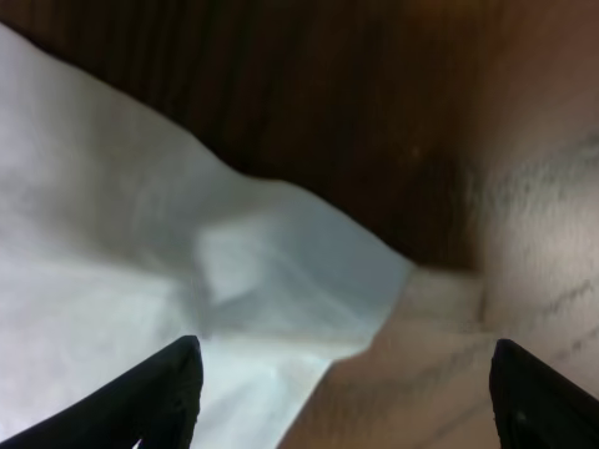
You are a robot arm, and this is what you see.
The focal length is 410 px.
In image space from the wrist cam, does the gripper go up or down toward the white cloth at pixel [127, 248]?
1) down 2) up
2)
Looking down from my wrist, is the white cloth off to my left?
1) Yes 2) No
1)
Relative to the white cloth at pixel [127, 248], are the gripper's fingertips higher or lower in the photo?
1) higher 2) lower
2)
